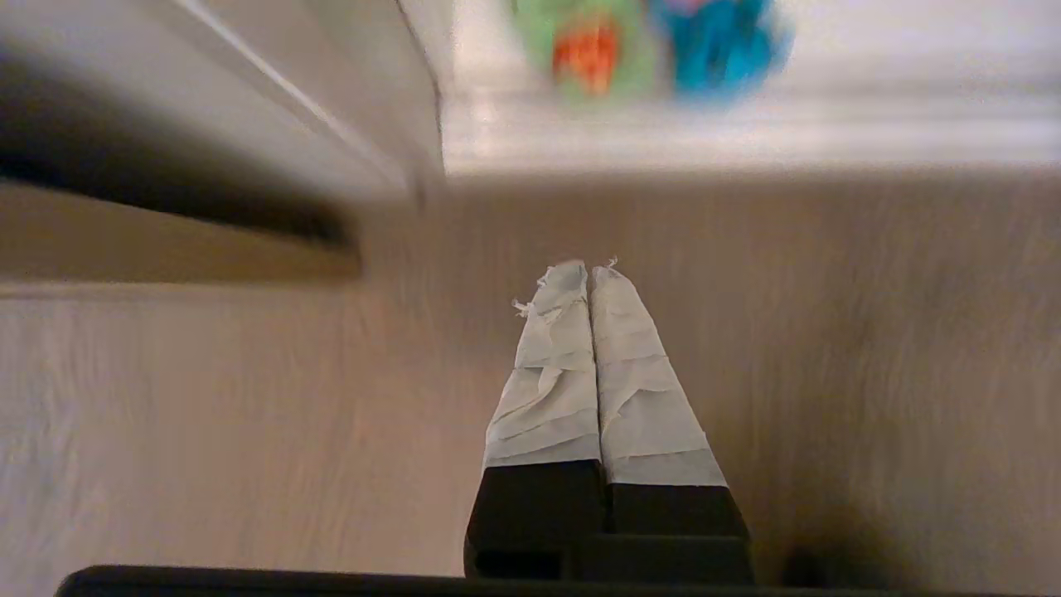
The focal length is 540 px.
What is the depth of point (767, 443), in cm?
70.7
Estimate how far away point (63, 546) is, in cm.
71.3
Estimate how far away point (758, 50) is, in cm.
55.4
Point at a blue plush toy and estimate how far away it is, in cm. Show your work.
Pixel: (731, 48)
Opposite edges: (673, 50), (787, 50)
Span in the image = 787 - 673 = 114 px
Real span: about 12.0 cm
Distance from the camera = focal length * real span / span in the image = 540 * 12.0 / 114 = 56.8 cm
